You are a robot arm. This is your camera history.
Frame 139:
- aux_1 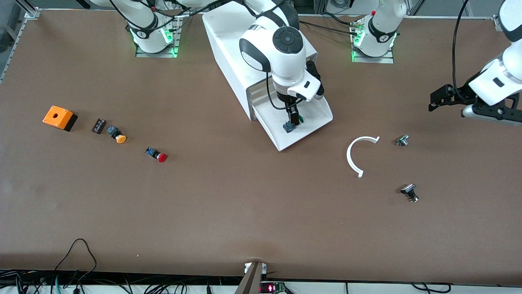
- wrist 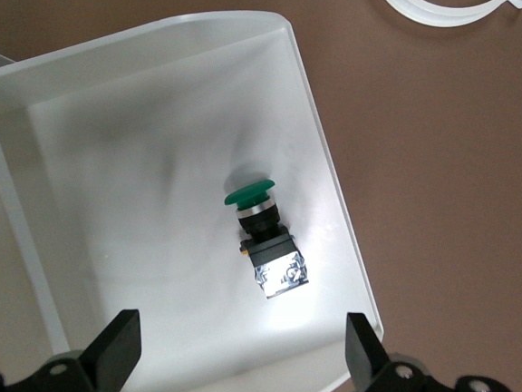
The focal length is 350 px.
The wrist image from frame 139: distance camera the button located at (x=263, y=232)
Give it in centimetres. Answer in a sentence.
The button located at (x=263, y=232) sits about 25.1cm away.
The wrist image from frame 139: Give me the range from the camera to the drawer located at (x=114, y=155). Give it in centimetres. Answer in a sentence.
It's 27.3cm away.
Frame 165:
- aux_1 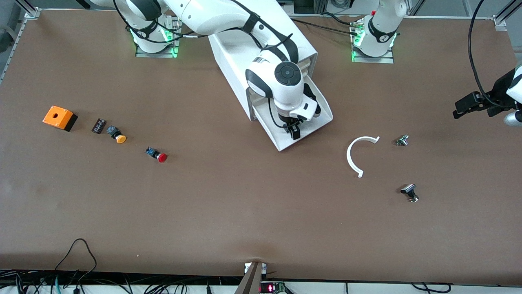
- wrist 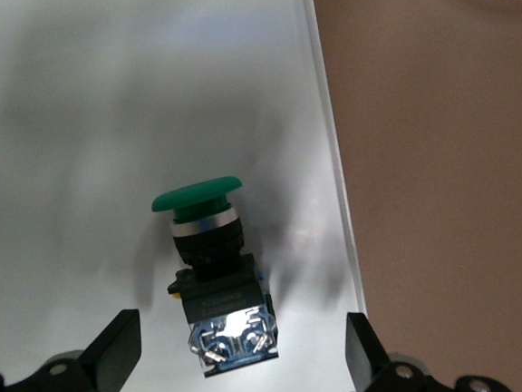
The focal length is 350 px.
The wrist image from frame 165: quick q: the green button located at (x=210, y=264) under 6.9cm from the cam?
no
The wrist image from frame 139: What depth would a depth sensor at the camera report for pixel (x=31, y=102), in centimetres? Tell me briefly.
Roughly 26.3cm.
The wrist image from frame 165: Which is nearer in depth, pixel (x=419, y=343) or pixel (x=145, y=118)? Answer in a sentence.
It looks like pixel (x=145, y=118) is nearer.
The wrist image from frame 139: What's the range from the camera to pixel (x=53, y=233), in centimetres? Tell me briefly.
Approximately 27.3cm.
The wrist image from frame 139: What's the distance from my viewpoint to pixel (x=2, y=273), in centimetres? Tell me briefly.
Maybe 21.8cm.
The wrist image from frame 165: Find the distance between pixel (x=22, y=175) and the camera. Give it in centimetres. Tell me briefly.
Roughly 17.1cm.
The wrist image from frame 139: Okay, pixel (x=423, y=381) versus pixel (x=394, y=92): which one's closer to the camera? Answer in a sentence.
It's pixel (x=423, y=381).
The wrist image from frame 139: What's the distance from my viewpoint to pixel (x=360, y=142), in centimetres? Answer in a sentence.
I'd estimate 34.2cm.
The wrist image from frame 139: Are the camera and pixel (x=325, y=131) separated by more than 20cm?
yes
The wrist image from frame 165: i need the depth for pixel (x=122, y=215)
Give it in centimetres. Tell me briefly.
About 17.5cm from the camera.
